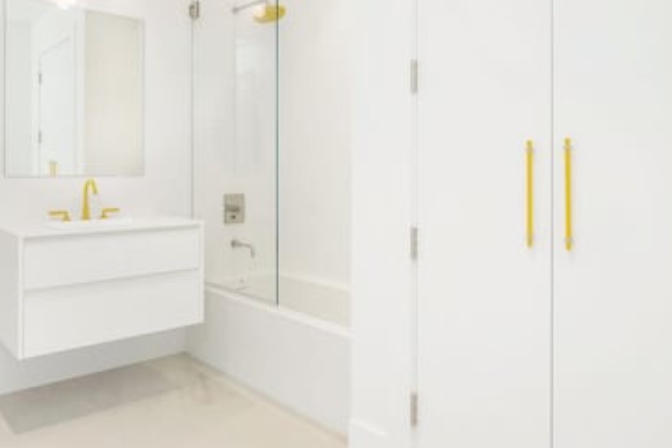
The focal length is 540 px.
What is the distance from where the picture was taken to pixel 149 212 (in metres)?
3.05

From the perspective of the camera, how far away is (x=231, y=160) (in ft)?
9.97

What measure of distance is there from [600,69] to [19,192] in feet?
8.15

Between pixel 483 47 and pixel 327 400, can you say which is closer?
pixel 483 47

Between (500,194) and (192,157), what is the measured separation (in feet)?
6.74

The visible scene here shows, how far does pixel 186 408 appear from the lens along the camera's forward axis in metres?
2.56

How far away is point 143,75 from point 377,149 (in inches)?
65.5

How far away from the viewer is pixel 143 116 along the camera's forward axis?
2970mm

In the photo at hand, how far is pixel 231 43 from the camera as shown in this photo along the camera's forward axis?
294 cm

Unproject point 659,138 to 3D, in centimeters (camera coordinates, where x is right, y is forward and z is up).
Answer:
(77, 145, 22)

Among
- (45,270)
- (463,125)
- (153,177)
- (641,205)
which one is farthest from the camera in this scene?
(153,177)

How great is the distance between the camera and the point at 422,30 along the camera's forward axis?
186 cm

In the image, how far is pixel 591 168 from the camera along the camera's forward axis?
1567mm

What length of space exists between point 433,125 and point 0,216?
2068 mm

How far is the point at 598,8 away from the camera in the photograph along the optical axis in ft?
4.92

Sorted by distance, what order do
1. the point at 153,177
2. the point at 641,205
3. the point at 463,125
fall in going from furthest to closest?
1. the point at 153,177
2. the point at 463,125
3. the point at 641,205

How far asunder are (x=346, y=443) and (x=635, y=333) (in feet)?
4.04

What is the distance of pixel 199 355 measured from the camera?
3.17m

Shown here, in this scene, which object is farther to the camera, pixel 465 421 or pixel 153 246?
pixel 153 246

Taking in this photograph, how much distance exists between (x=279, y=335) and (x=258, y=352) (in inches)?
7.7

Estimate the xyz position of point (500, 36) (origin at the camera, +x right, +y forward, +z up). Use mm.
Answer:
(481, 1685, 568)

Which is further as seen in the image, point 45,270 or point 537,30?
point 45,270

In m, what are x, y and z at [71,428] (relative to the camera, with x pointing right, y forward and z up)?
(-1.16, 2.30, -0.89)
